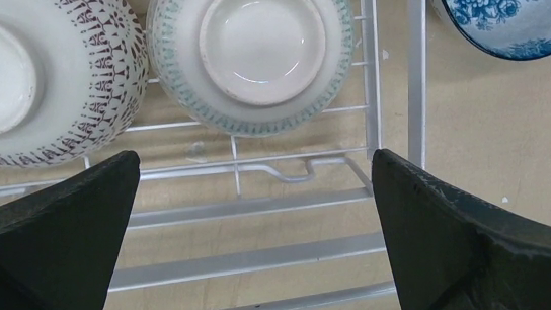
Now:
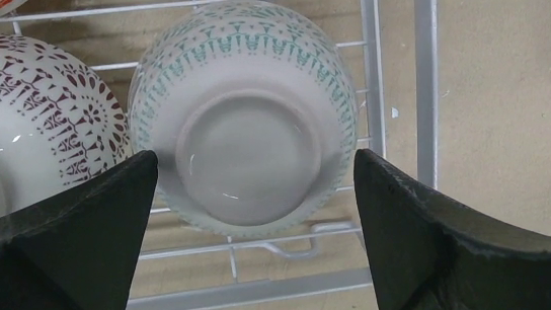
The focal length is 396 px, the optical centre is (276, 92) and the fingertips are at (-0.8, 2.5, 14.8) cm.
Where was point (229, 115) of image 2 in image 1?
[246, 5]
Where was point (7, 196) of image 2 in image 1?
[45, 76]
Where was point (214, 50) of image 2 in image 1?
out of view
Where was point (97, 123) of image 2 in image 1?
[121, 28]
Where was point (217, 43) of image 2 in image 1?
out of view
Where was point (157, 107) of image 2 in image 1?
[181, 1]
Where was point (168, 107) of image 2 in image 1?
out of view
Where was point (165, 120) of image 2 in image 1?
[189, 10]
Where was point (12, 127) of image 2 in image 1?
[50, 16]
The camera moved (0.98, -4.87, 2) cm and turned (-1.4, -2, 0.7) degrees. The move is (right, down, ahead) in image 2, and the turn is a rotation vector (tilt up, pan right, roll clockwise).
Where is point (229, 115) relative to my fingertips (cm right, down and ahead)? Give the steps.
Same point in image 1: (246, 5)
Lens distortion: small
With the camera's turn undone = (246, 5) rotated by (1.4, 2, -0.7) degrees = (259, -5)
Parallax in y = -5 - 115 = -120 px
Pixels from centre = -5 - 92 = -97 px
Depth = (focal length * move down - pixels from centre * move ahead) / parallax = (396 * (-4.87) - (-97) * 2) / (-120) = (-1928.52 - (-194)) / (-120) = -1734.52 / (-120) = 14.5 cm
Right of the camera = (x - centre x) * depth / focal length = (229 - 276) * 14.5 / 396 = -1.7 cm
Down from the camera = (y - centre y) * depth / focal length = (115 - 92) * 14.5 / 396 = 0.8 cm
From the fingertips = (right, down, depth) - fingertips = (-1.7, 0.8, 14.5) - (-0.8, 2.5, 14.8) = (-0.9, -1.7, -0.3) cm
Would the fingertips close on that exact spot? maybe
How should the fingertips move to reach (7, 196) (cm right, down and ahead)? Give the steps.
Same point in image 1: (45, 76)
Lens distortion: small
With the camera's turn undone = (45, 76) rotated by (1.4, 2, -0.7) degrees = (63, 69)
Parallax in y = 69 - 196 = -127 px
Pixels from centre = 69 - 92 = -23 px
Depth = (focal length * move down - pixels from centre * move ahead) / parallax = (396 * (-4.87) - (-23) * 2) / (-127) = (-1928.52 - (-46)) / (-127) = -1882.52 / (-127) = 14.8 cm
Right of the camera = (x - centre x) * depth / focal length = (7 - 276) * 14.8 / 396 = -10.1 cm
Down from the camera = (y - centre y) * depth / focal length = (196 - 92) * 14.8 / 396 = 3.9 cm
From the fingertips = (right, down, depth) - fingertips = (-10.1, 3.9, 14.8) - (-0.8, 2.5, 14.8) = (-9.3, 1.4, 0.0) cm
Would the fingertips close on that exact spot? no
